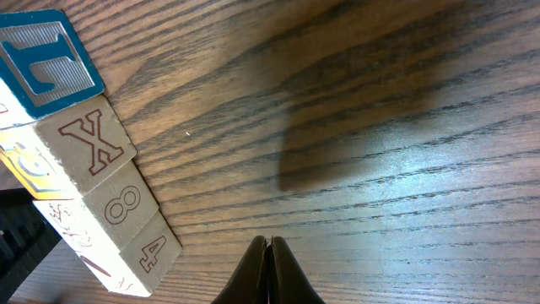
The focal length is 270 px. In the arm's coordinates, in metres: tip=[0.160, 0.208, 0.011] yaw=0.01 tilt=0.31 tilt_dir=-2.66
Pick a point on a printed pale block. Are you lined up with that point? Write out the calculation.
Printed pale block: pixel (98, 220)
Where the gripper would land: (282, 207)
Offset right in the image ≈ -0.067 m
Offset up in the image ≈ 0.001 m
Image right, in the arm's axes = (cos(yaw), sin(yaw)) = (cos(0.01), sin(0.01)) = (1.000, 0.010)
Image up, in the arm's axes = (-sin(yaw), cos(yaw)) = (-0.010, 1.000)
Move = offset right × image right + offset up × image up = -0.067 × (1.000, 0.010) + 0.001 × (-0.010, 1.000) = (-0.067, 0.000) m
New position = tip + move = (0.160, 0.208) + (-0.067, 0.000) = (0.093, 0.208) m
Distance to move = √((-0.067)² + 0.000²) = 0.067 m
Lined up (within 0.02 m)? 0.067 ≥ 0.02, so no
